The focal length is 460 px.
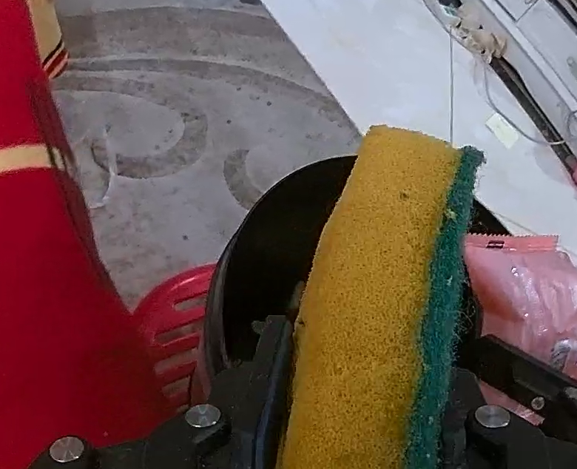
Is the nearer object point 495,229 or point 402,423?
point 402,423

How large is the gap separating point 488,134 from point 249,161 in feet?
2.318

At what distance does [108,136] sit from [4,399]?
68.0cm

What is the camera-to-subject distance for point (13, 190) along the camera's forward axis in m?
0.159

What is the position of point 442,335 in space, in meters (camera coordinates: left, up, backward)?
(-0.030, -0.020, -0.086)

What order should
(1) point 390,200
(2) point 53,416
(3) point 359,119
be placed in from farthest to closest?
(3) point 359,119 > (2) point 53,416 > (1) point 390,200

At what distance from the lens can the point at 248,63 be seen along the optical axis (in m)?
0.927

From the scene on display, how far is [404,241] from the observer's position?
0.324 feet

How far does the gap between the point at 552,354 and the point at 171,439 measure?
0.160 m

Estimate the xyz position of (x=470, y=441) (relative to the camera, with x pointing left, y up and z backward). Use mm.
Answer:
(-32, -38, -73)

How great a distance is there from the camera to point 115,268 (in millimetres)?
640

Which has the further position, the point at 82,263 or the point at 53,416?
the point at 82,263

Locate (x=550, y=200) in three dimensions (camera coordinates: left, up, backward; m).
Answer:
(-0.720, 0.091, -1.108)

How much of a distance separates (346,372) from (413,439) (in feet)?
0.063

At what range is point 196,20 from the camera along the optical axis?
3.075ft

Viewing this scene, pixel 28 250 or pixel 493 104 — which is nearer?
pixel 28 250

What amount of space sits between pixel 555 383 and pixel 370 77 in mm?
1028

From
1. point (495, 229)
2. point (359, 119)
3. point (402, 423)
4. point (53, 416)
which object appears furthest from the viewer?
point (359, 119)

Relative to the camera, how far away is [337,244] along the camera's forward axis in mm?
105

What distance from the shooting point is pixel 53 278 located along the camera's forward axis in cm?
15.3

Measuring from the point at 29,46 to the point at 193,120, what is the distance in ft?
2.019

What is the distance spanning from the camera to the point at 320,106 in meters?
0.941

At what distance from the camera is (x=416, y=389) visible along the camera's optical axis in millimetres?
81
